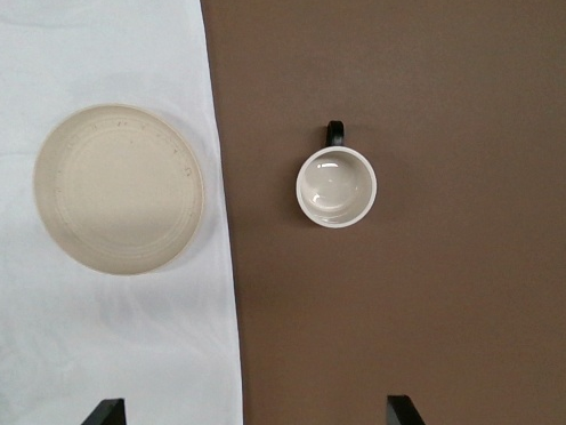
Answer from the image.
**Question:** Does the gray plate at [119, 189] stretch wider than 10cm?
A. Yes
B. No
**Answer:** A.

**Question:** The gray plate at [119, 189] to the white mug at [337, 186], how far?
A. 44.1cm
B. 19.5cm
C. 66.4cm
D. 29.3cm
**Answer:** D.

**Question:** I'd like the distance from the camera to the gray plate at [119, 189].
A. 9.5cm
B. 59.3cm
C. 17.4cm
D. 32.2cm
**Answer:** B.

